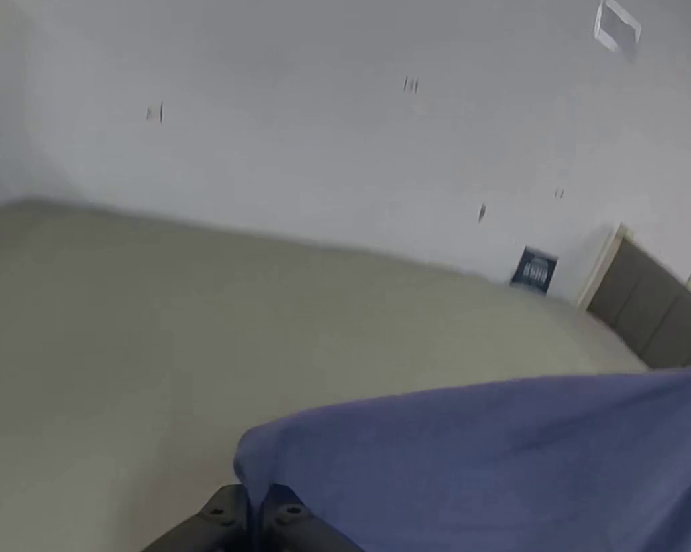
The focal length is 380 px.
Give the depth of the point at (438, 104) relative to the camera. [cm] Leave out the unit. 98
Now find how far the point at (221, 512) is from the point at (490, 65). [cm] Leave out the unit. 118
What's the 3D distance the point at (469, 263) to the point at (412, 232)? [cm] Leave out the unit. 24
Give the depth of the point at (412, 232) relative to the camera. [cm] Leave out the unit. 114
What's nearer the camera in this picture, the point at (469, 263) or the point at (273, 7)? point at (273, 7)
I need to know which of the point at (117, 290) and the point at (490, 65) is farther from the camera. point at (490, 65)
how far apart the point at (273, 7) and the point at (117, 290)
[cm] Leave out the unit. 76
